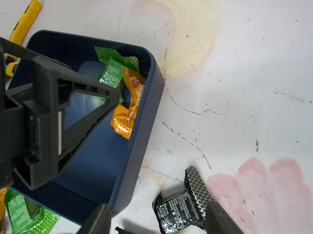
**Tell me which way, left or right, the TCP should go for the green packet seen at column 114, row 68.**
left

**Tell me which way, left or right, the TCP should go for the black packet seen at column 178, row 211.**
right

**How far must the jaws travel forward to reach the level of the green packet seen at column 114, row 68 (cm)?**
18

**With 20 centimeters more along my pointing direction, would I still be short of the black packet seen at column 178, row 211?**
no

